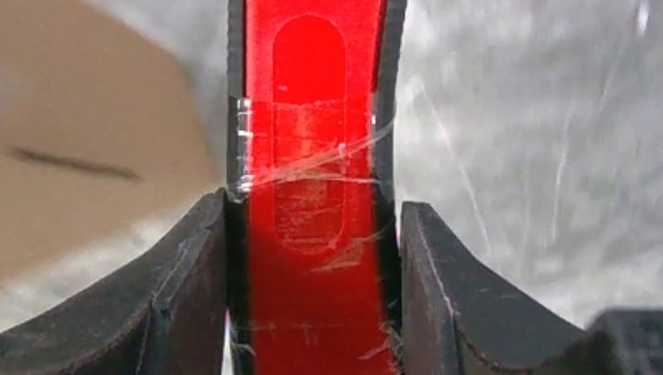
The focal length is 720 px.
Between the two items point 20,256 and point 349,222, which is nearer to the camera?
point 349,222

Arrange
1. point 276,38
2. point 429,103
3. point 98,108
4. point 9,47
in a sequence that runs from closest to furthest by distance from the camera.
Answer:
point 276,38
point 9,47
point 98,108
point 429,103

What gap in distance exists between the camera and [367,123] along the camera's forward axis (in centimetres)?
12.8

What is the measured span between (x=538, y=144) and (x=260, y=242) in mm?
154

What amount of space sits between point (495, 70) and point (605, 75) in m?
0.04

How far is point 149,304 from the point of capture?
92mm

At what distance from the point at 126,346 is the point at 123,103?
0.17 meters

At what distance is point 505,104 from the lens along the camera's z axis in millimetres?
261

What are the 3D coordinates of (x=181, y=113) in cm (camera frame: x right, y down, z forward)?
(-5.8, -2.9, 27.7)

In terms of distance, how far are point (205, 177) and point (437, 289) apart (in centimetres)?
19.3

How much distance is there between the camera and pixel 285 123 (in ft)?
0.42

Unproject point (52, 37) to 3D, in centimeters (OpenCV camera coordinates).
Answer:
(-8.0, -4.3, 20.5)

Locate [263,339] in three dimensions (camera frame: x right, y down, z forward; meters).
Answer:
(-0.012, 0.028, 0.136)

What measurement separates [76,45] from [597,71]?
177mm

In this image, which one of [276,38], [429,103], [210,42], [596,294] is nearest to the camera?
[276,38]

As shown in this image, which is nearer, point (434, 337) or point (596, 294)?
point (434, 337)

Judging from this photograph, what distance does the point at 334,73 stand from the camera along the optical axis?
127mm

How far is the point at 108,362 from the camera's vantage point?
73 mm

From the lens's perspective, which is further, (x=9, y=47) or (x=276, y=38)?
(x=9, y=47)

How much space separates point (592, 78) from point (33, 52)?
0.18 meters

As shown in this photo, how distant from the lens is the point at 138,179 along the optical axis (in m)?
0.23

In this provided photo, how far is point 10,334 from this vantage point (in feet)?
0.28

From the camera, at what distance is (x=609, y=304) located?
24.6 centimetres
